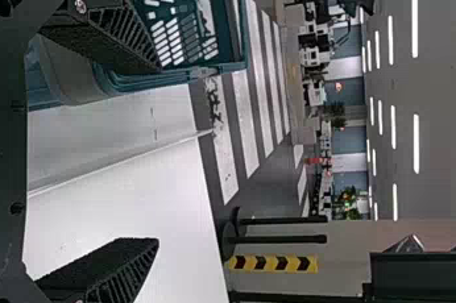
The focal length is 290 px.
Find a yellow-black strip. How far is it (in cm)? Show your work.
Pixel: (270, 264)
Opposite edges: (228, 264), (316, 264)
Span in the image = 316 − 228 = 88 px
True span ≈ 77.6 cm
Depth = focal length × true span ÷ span in the image = 290 × 77.6 ÷ 88 = 255.7 cm
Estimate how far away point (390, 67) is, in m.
7.95
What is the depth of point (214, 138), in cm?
247.5
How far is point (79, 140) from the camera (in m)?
0.33
